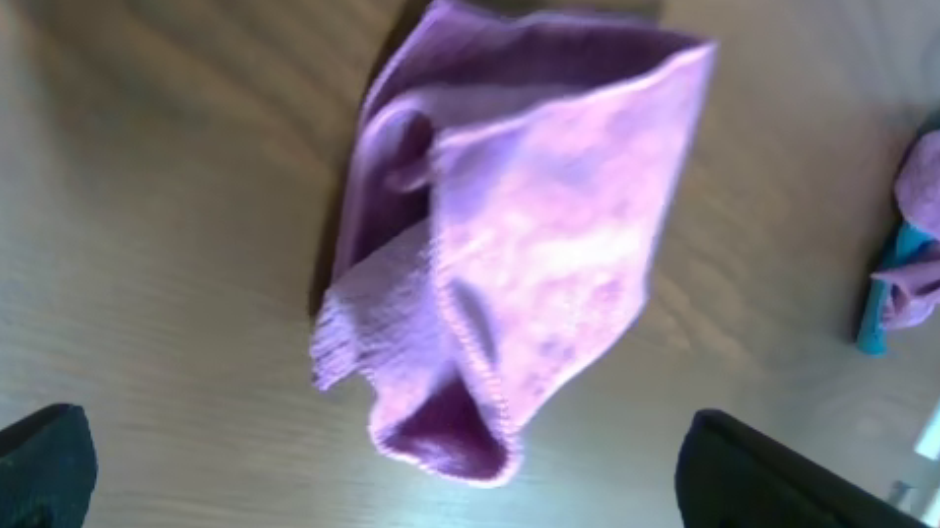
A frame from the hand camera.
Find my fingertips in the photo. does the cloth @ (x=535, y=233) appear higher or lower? higher
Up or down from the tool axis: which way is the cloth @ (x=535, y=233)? down
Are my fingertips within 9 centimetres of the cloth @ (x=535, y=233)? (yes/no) no
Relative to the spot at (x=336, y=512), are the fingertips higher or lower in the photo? higher
